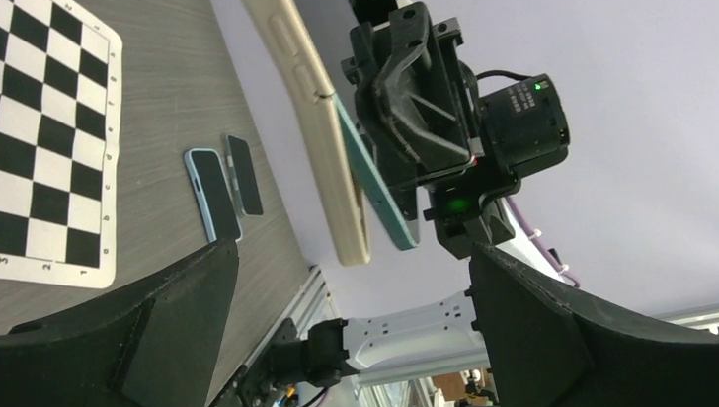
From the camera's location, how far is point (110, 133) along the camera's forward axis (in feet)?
1.64

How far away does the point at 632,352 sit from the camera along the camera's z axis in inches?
2.39

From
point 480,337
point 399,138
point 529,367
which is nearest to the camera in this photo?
point 529,367

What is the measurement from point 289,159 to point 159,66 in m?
0.34

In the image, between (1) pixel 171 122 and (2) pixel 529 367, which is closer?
(2) pixel 529 367

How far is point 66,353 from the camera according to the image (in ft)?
0.20

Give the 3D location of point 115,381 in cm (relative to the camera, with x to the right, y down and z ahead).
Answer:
(-4.3, 3.1, 7.5)

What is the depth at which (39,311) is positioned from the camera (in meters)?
0.38

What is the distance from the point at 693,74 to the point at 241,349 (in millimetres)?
883

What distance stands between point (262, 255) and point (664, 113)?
2.512 feet

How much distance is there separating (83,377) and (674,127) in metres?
0.94

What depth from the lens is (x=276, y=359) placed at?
674 mm

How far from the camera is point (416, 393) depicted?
1.47 metres

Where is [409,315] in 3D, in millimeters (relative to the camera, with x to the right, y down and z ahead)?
(71, 159, 611)

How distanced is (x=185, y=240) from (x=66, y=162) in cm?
18.3

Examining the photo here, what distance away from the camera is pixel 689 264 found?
81.2 cm

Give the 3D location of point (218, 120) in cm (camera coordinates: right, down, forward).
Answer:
(-24.7, -14.7, 74.4)

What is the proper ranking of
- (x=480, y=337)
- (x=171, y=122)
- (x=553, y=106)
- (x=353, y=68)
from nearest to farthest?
1. (x=353, y=68)
2. (x=553, y=106)
3. (x=480, y=337)
4. (x=171, y=122)

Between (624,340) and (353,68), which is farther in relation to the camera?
(353,68)

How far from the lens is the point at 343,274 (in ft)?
3.21

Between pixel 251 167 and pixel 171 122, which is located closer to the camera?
pixel 171 122

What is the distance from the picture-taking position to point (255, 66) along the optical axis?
0.87 metres

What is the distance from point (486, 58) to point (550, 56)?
0.11m
